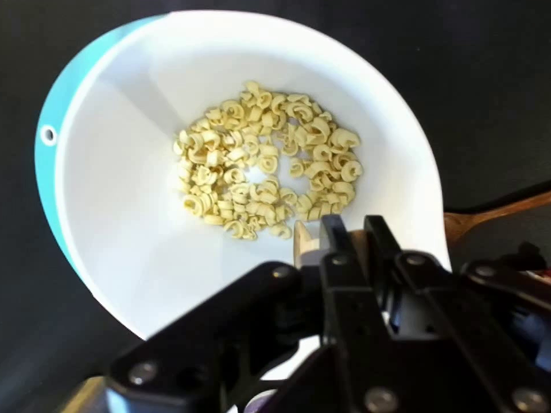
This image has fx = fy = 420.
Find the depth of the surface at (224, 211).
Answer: 456 mm.
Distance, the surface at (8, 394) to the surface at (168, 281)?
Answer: 445 mm.
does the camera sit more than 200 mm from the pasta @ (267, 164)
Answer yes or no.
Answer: Yes.
